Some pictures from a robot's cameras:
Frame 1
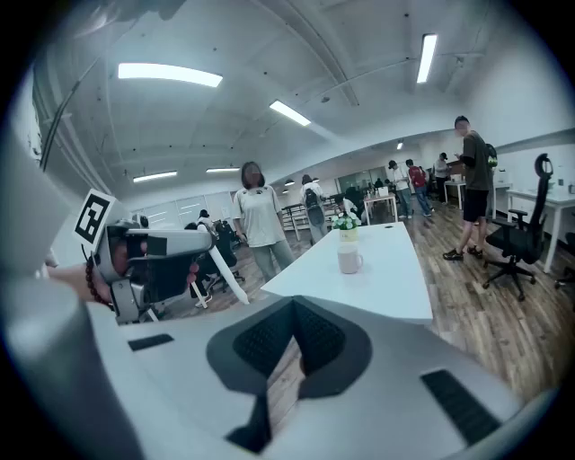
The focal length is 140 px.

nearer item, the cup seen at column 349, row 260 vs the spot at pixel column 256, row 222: the cup seen at column 349, row 260
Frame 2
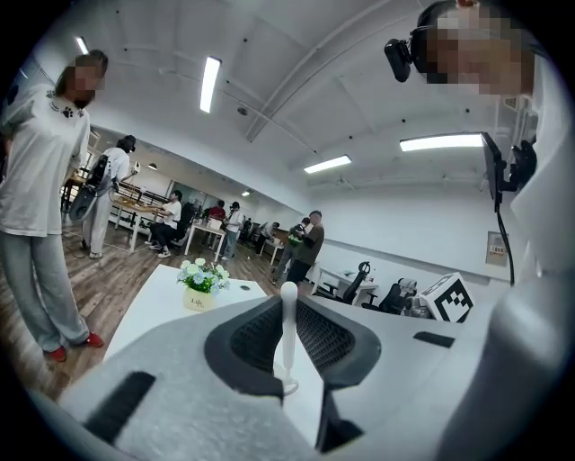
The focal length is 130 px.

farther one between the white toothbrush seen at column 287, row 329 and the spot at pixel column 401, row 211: the spot at pixel column 401, row 211
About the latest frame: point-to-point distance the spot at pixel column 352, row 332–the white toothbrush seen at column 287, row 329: 0.2 ft
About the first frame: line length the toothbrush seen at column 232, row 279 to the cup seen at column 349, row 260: 1.5 ft
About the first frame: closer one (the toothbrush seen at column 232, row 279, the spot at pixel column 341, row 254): the toothbrush seen at column 232, row 279
